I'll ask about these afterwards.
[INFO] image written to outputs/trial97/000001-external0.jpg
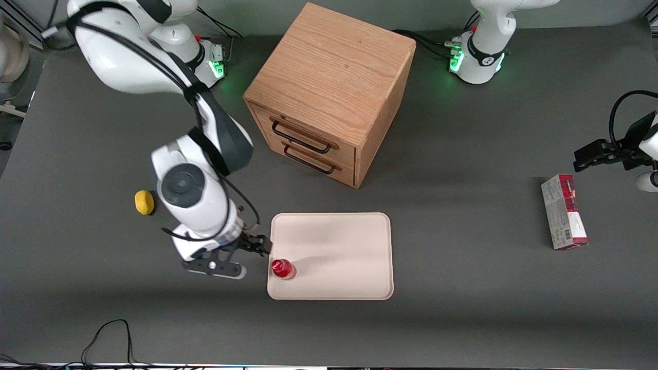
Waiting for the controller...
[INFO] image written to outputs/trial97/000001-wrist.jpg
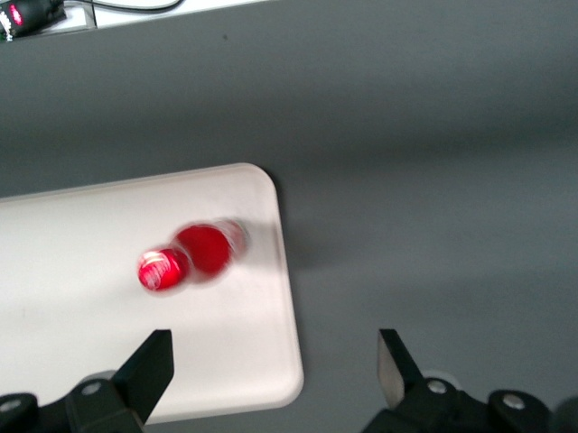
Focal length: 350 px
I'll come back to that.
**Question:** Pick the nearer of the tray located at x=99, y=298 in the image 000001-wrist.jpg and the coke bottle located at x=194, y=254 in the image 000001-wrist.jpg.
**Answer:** The coke bottle

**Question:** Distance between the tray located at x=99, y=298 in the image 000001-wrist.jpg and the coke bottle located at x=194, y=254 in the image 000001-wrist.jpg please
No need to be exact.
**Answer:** 8 in

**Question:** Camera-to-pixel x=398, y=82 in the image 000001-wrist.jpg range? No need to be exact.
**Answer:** 15 in

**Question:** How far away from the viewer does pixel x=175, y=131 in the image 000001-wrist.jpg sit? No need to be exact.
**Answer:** 15 in

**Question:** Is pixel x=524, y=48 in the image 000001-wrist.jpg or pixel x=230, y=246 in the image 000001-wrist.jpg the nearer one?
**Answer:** Pixel x=230, y=246 in the image 000001-wrist.jpg

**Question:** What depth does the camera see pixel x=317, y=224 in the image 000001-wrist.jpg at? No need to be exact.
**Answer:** 15 in

